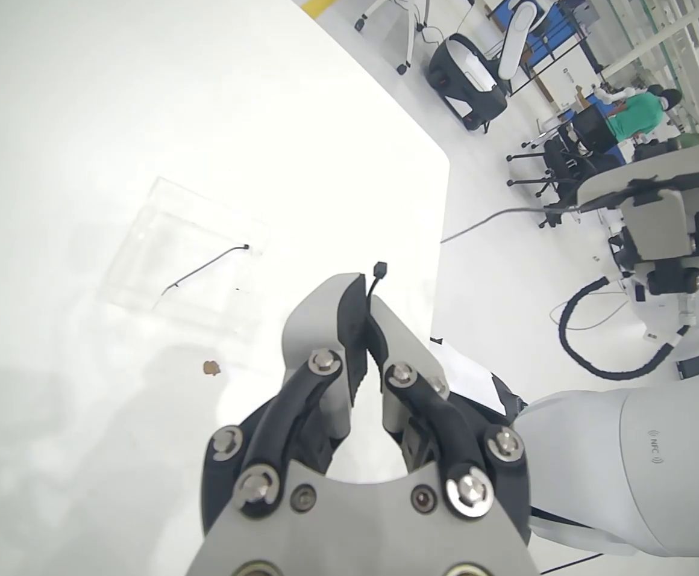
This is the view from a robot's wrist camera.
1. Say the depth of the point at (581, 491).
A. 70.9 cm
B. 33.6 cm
B
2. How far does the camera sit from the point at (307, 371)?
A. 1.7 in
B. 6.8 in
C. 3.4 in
C
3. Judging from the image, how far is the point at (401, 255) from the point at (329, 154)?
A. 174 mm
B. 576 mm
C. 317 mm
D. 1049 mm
A
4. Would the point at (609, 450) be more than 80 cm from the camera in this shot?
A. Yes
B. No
B
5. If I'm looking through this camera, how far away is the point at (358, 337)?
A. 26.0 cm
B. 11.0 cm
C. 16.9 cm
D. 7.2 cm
B
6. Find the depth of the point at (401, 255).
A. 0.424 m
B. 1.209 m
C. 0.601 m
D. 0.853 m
A
